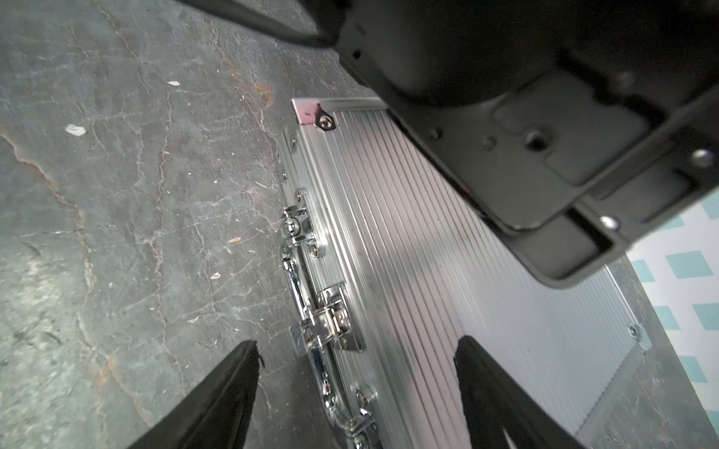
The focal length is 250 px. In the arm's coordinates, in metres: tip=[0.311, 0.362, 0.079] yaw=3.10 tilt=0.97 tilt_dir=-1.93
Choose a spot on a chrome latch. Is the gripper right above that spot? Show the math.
Chrome latch: pixel (330, 322)
Spot straight below the gripper: (313, 355)
Gap right in the picture ≈ -0.004 m
Gap up in the picture ≈ 0.013 m
Picture right, in the arm's axes = (cos(yaw), sin(yaw)) = (cos(3.10), sin(3.10)) = (-0.999, 0.042)
Picture up, in the arm's axes = (-sin(yaw), cos(yaw)) = (-0.042, -0.999)
Move = gap right × picture right + gap up × picture up = -0.004 × (-0.999, 0.042) + 0.013 × (-0.042, -0.999) = (0.003, -0.013) m
Goal = tip + move = (0.311, 0.362) + (0.003, -0.013) = (0.314, 0.349) m
Distance to move = √(0.003² + (-0.013)²) = 0.013 m
Lined up (within 0.02 m)? 0.013 < 0.02, so yes
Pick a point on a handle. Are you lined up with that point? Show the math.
Handle: pixel (298, 280)
Spot straight below the gripper: (313, 355)
Gap right in the picture ≈ -0.013 m
Gap up in the picture ≈ 0.037 m
Picture right, in the arm's axes = (cos(yaw), sin(yaw)) = (cos(3.10), sin(3.10)) = (-0.999, 0.042)
Picture up, in the arm's axes = (-sin(yaw), cos(yaw)) = (-0.042, -0.999)
Move = gap right × picture right + gap up × picture up = -0.013 × (-0.999, 0.042) + 0.037 × (-0.042, -0.999) = (0.011, -0.038) m
Goal = tip + move = (0.311, 0.362) + (0.011, -0.038) = (0.322, 0.324) m
Distance to move = √(0.011² + (-0.038)²) = 0.040 m
Lined up (within 0.02 m)? 0.040 ≥ 0.02, so no
